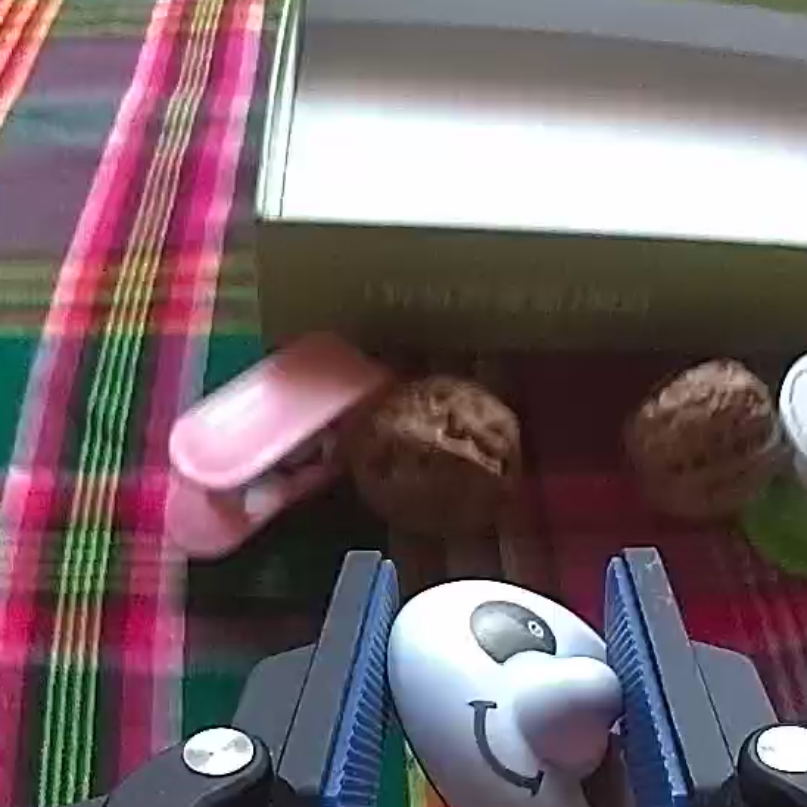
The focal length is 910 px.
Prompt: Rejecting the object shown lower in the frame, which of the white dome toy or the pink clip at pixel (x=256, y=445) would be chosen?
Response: the pink clip

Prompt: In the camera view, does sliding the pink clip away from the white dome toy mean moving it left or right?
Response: left

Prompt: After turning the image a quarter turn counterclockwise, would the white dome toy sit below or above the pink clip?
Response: above

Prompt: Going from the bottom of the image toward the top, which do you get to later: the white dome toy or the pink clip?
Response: the pink clip

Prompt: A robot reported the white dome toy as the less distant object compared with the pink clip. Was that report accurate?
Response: yes

